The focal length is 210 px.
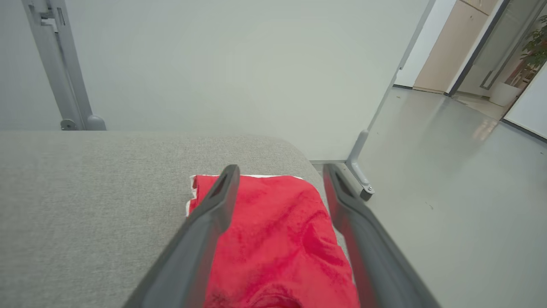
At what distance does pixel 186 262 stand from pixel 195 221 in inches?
0.61

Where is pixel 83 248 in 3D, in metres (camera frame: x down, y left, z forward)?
(0.083, 0.167, 0.180)

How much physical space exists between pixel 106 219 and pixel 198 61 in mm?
485

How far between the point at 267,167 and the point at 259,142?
8.0cm

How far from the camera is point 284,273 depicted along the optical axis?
17.4cm

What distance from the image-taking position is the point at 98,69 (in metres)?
0.514

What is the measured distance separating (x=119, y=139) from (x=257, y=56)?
433mm

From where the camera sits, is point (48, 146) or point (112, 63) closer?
point (48, 146)

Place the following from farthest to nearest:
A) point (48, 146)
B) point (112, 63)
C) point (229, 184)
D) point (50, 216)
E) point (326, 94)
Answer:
point (326, 94) → point (112, 63) → point (48, 146) → point (50, 216) → point (229, 184)

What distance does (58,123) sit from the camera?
0.542 metres

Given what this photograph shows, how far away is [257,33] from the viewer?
1.883 ft

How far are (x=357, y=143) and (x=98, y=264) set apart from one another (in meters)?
0.920

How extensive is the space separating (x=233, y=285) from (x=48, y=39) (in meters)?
0.665

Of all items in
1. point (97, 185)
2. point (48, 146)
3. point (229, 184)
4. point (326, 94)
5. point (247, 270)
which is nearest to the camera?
point (229, 184)

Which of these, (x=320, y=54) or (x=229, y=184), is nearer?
(x=229, y=184)

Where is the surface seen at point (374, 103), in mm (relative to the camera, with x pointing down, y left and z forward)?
(-203, -407, 836)

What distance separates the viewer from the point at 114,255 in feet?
0.593

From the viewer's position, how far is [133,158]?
0.291 metres

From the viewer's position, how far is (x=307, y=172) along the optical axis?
358mm

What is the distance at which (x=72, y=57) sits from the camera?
483 millimetres

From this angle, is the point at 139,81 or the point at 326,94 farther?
the point at 326,94

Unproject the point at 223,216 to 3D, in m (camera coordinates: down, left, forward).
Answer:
(0.025, 0.019, 0.084)

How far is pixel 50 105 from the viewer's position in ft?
1.679
